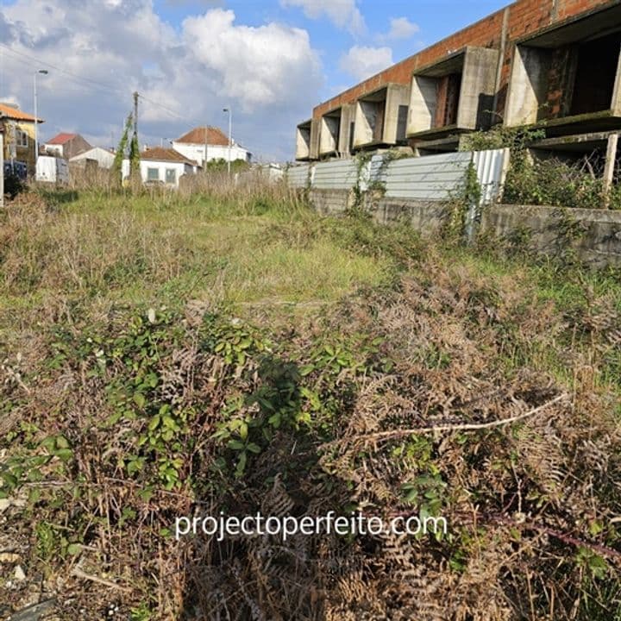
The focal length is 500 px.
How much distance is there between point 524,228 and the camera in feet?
22.2

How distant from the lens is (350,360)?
216 centimetres

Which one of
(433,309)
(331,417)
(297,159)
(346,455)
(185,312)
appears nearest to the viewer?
(346,455)

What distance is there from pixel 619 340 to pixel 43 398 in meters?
3.22

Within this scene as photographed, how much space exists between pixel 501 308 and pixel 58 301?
135 inches

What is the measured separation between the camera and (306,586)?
1.60m

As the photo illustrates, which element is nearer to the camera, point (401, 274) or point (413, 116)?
point (401, 274)

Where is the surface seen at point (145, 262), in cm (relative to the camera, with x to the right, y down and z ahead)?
(-209, -61, 634)

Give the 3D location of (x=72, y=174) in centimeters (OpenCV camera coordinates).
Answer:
(-863, -493, 1814)

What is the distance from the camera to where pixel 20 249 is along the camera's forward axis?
5.97 m

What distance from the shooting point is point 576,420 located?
1931 millimetres

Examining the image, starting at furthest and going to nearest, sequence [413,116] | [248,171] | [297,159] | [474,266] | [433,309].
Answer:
[297,159]
[248,171]
[413,116]
[474,266]
[433,309]

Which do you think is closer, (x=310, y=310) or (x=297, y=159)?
(x=310, y=310)

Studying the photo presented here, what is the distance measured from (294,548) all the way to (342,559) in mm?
167

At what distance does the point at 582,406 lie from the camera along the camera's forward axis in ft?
6.66

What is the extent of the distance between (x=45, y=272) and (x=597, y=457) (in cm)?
574

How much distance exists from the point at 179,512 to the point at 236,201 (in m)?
14.8

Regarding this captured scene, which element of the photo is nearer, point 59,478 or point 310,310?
point 59,478

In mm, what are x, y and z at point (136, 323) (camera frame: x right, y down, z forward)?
(-839, 65, 2412)

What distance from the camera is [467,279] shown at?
452 centimetres

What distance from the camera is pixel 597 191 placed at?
20.4 ft

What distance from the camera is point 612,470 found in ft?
5.96

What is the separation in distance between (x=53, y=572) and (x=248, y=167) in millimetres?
18405
